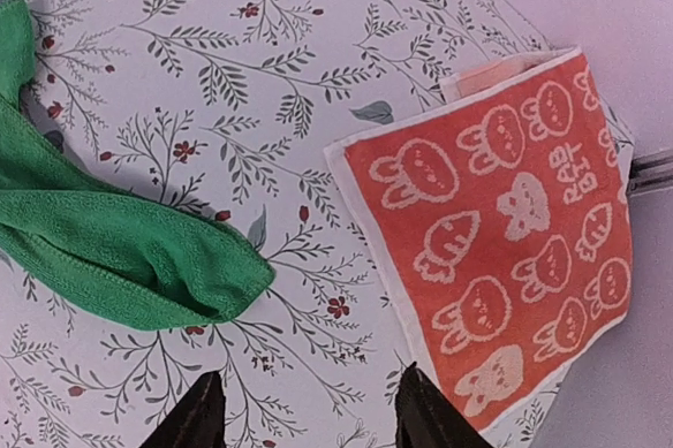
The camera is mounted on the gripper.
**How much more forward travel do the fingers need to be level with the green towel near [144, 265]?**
About 11.2 cm along the axis.

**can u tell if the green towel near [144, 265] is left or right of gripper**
Going by the photo, left.

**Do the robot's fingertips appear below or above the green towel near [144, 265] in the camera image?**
The robot's fingertips appear below the green towel near [144, 265] in the camera image.

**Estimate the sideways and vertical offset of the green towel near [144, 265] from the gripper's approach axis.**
It's 9.5 cm to the left and 4.4 cm down.

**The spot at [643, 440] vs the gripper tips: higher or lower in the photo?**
In the photo, the spot at [643, 440] appears lower than the gripper tips.

